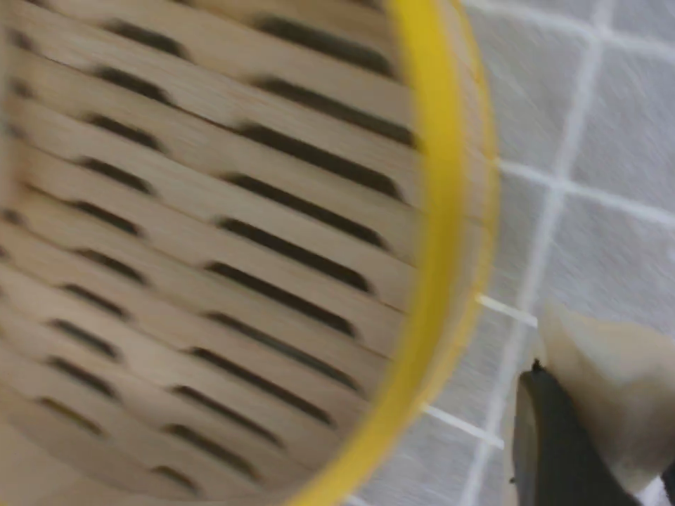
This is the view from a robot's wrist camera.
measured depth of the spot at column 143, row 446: 20.7 cm
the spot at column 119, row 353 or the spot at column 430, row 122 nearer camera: The spot at column 430, row 122
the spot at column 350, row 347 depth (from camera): 17.6 cm
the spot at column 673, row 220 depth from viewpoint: 17.6 cm
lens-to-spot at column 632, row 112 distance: 17.6 cm
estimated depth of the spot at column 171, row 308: 20.1 cm
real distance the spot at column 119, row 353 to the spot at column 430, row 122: 13.1 cm
